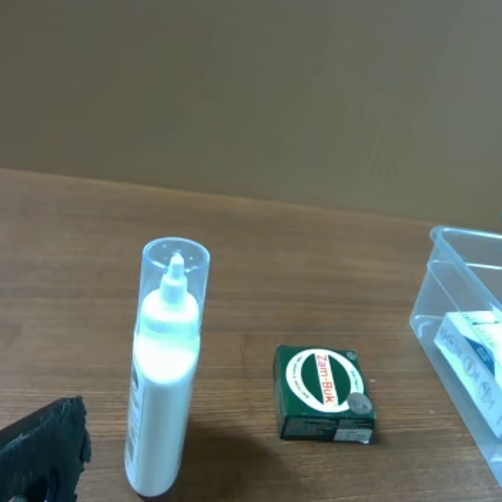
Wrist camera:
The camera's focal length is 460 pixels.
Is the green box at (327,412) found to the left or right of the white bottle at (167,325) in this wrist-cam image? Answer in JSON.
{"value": "right"}

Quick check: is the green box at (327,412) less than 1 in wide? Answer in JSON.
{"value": false}

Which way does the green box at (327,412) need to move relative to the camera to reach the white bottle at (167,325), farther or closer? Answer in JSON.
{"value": "closer"}

